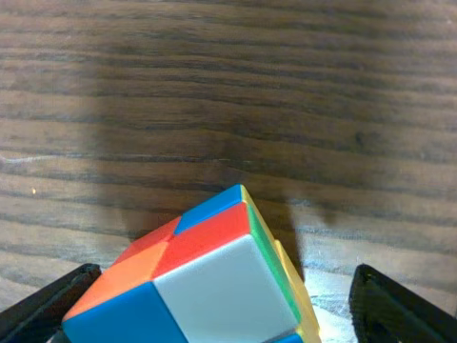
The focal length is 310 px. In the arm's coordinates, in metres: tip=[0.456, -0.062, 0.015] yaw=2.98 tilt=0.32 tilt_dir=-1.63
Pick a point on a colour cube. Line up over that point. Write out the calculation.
Colour cube: pixel (201, 285)
Spot straight below the gripper: (217, 281)
Offset right in the picture ≈ -0.003 m
Offset up in the picture ≈ 0.013 m
Picture right, in the arm's axes = (cos(yaw), sin(yaw)) = (cos(2.98), sin(2.98)) = (-0.987, 0.161)
Picture up, in the arm's axes = (-sin(yaw), cos(yaw)) = (-0.161, -0.987)
Move = offset right × picture right + offset up × picture up = -0.003 × (-0.987, 0.161) + 0.013 × (-0.161, -0.987) = (0.001, -0.013) m
Target = tip + move = (0.456, -0.062) + (0.001, -0.013) = (0.457, -0.075) m
Length of the move = √(0.001² + (-0.013)²) = 0.013 m
Lined up to begin with (within 0.02 m)? 0.013 < 0.02, so yes
